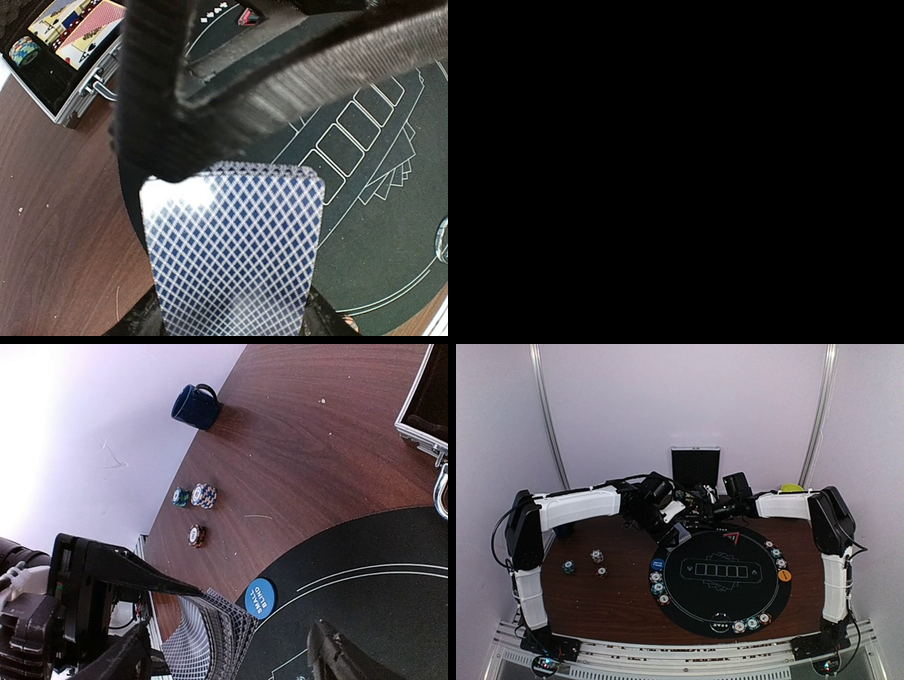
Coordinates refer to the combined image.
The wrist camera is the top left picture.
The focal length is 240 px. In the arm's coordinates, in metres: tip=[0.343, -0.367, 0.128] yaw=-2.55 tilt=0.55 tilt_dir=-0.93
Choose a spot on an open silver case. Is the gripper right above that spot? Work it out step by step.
Open silver case: at (77, 105)
Spot straight below the gripper: (232, 296)
Error right in the picture ≈ -0.164 m
Error up in the picture ≈ 0.136 m
Picture right, in the arm's axes = (cos(yaw), sin(yaw)) = (cos(-2.55), sin(-2.55)) = (-0.830, -0.558)
Picture up, in the arm's axes = (-sin(yaw), cos(yaw)) = (0.558, -0.830)
Move = error right × picture right + error up × picture up = -0.164 × (-0.830, -0.558) + 0.136 × (0.558, -0.830) = (0.212, -0.021) m
New position = tip + move = (0.343, -0.367) + (0.212, -0.021) = (0.555, -0.388) m
Distance to move = √(0.212² + (-0.021)²) = 0.213 m
Lined up (within 0.02 m)? 0.213 ≥ 0.02, so no
